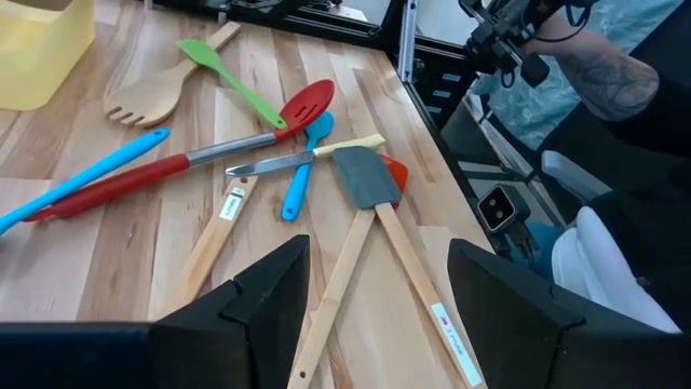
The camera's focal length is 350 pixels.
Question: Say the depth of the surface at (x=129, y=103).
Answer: Approximately 38.5 centimeters.

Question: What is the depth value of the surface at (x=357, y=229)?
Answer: Approximately 36.8 centimeters.

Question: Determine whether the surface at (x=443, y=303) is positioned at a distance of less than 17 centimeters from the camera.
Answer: No.

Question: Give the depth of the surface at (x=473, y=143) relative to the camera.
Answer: Approximately 244.4 centimeters.

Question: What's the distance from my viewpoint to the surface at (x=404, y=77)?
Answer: Approximately 64.3 centimeters.

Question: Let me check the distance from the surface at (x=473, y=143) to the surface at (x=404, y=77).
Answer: Approximately 196.6 centimeters.

